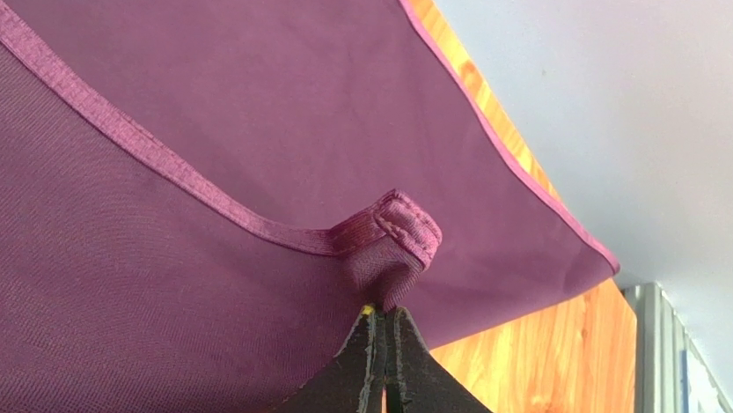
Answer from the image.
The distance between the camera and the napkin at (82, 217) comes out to 14.4 cm.
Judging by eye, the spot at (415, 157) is 27.0 cm from the camera.
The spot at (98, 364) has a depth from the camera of 13.6 cm.
